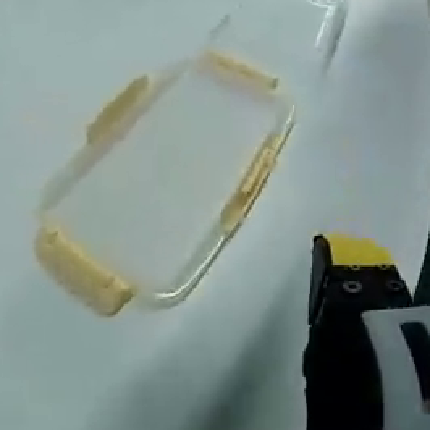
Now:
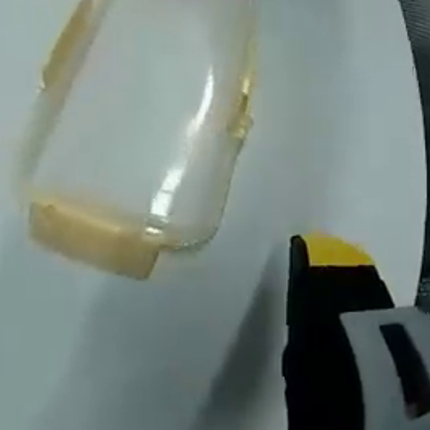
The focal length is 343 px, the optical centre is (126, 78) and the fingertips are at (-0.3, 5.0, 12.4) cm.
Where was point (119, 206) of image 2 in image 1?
[111, 252]
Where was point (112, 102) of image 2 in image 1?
[137, 170]
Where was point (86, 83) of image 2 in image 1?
[122, 148]
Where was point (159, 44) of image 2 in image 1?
[193, 132]
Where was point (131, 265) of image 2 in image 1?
[103, 301]
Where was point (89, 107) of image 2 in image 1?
[117, 168]
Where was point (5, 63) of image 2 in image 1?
[63, 113]
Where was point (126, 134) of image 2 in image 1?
[139, 198]
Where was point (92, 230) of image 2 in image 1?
[81, 263]
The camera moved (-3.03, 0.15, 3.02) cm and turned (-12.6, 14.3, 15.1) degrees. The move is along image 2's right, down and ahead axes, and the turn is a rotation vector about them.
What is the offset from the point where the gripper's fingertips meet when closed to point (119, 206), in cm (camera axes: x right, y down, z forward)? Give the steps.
In image 1: (111, 252)
Lens distortion: large, but it mostly cancels out here
With the camera's turn undone = (111, 252) rotated by (12.6, -14.3, -15.1) degrees = (63, 178)
Disparity in x = 63 − 119 = -56 px
Pixels from centre = 63 − 126 = -63 px
Depth = (focal length × move right − pixels from centre × move ahead) / disparity = (343 × (-3.03) − (-63) × 3.02) / (-56) = (-1039.29 − (-190.26)) / (-56) = -849.03 / (-56) = 15.2 cm
Right of the camera ≈ -0.3 cm
Down from the camera ≈ 5.9 cm
From the fingertips = (right, down, depth) − fingertips = (-0.3, 5.9, 15.2) − (-0.3, 5.0, 12.4) = (0.0, 0.9, 2.8) cm
Would the fingertips close on that exact spot? no
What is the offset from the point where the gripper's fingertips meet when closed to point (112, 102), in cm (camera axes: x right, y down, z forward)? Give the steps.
In image 1: (137, 170)
Lens distortion: small
With the camera's turn undone = (137, 170) rotated by (12.6, -14.3, -15.1) degrees = (66, 99)
Disparity in x = 66 − 112 = -46 px
Pixels from centre = 66 − 126 = -60 px
Depth = (focal length × move right − pixels from centre × move ahead) / disparity = (343 × (-3.03) − (-60) × 3.02) / (-46) = (-1039.29 − (-181.2)) / (-46) = -858.09 / (-46) = 18.7 cm
Right of the camera = (x − centre x) × depth / focal length = (112 − 126) × 18.7 / 343 = -0.8 cm
Down from the camera = (y − centre y) × depth / focal length = (102 − 78) × 18.7 / 343 = 1.3 cm
From the fingertips = (right, down, depth) − fingertips = (-0.8, 1.3, 18.7) − (-0.3, 5.0, 12.4) = (-0.5, -3.7, 6.3) cm
Would the fingertips close on that exact spot? no
